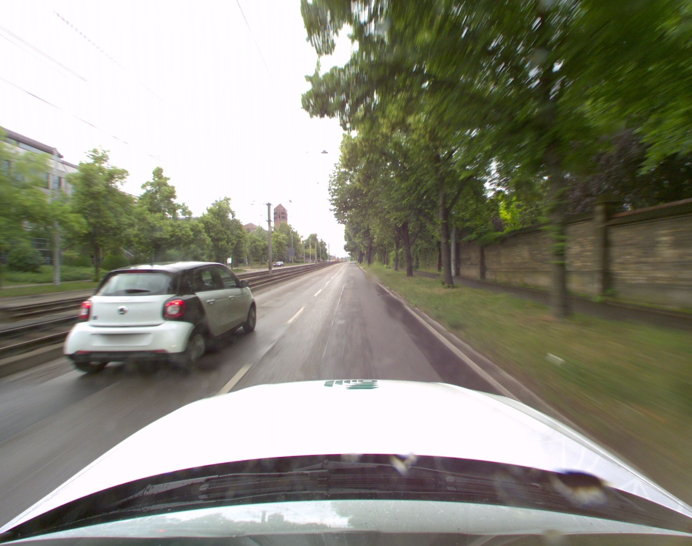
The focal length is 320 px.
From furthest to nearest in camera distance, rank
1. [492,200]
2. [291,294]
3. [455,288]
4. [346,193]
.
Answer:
1. [346,193]
2. [492,200]
3. [291,294]
4. [455,288]

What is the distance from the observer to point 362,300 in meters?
11.4

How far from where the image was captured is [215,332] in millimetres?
5239

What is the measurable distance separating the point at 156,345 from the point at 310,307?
6.69 metres

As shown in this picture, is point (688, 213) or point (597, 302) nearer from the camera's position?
point (688, 213)

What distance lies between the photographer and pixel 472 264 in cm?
2002

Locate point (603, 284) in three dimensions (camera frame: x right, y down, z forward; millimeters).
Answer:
(7341, 309, 9287)

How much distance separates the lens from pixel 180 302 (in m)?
4.27

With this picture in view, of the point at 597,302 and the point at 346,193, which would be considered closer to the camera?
the point at 597,302

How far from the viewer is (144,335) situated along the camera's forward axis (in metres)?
3.60

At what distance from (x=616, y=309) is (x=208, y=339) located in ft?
29.4

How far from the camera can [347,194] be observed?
1990cm

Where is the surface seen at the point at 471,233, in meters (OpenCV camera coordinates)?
(7.80, -2.47, 20.07)

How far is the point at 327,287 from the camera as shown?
1710 cm

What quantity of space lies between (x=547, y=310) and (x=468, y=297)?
9.10 ft

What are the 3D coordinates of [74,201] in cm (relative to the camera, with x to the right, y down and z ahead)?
(-2166, -563, 2568)

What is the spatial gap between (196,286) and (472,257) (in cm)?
1822

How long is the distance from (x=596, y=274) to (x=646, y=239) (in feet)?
5.07

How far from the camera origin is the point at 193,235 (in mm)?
36038

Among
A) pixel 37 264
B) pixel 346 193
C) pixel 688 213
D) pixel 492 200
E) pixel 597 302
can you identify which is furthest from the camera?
pixel 37 264

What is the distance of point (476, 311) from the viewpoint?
7.61 metres

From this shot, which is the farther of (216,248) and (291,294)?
(216,248)

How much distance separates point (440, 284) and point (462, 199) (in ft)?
14.8
